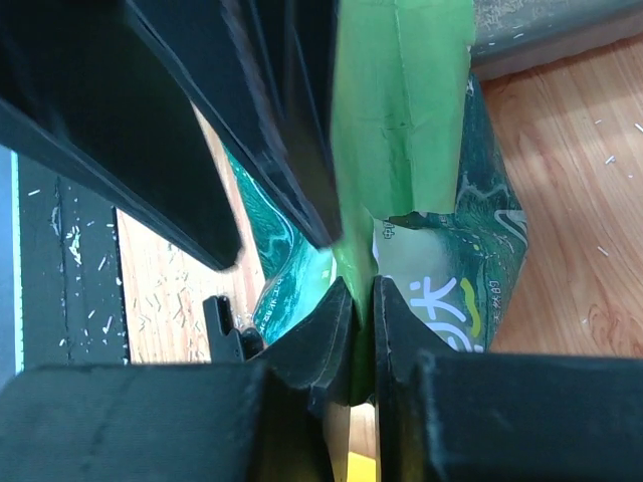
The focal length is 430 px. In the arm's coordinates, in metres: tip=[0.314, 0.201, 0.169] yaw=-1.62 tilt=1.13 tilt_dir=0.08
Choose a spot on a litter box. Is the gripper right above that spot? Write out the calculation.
Litter box: pixel (564, 24)
Going straight down, the gripper lands at: (417, 315)
Gap right in the picture ≈ 0.098 m
Gap up in the picture ≈ 0.151 m
Picture right, in the arm's axes = (cos(yaw), sin(yaw)) = (cos(-1.62), sin(-1.62)) = (-0.049, -0.999)
Picture up, in the arm's axes = (-sin(yaw), cos(yaw)) = (0.999, -0.049)
Move = gap right · picture right + gap up · picture up = 0.098 · (-0.049, -0.999) + 0.151 · (0.999, -0.049) = (0.146, -0.105) m
Target = tip + move = (0.314, 0.201) + (0.146, -0.105) = (0.460, 0.096) m
Distance to move = √(0.146² + (-0.105)²) = 0.180 m
Lined up (within 0.02 m)? 0.180 ≥ 0.02, so no
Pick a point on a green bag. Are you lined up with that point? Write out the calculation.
Green bag: pixel (404, 111)
Going straight down, the gripper lands at: (417, 315)
Gap right in the picture ≈ 0.022 m (measured in the arm's xy plane; from this camera angle, the point appears left of the landing spot)
Gap up in the picture ≈ 0.067 m
Picture right, in the arm's axes = (cos(yaw), sin(yaw)) = (cos(-1.62), sin(-1.62)) = (-0.049, -0.999)
Picture up, in the arm's axes = (-sin(yaw), cos(yaw)) = (0.999, -0.049)
Move = gap right · picture right + gap up · picture up = 0.022 · (-0.049, -0.999) + 0.067 · (0.999, -0.049) = (0.066, -0.025) m
Target = tip + move = (0.314, 0.201) + (0.066, -0.025) = (0.380, 0.176) m
Distance to move = √(0.066² + (-0.025)²) = 0.071 m
Lined up (within 0.02 m)? 0.071 ≥ 0.02, so no
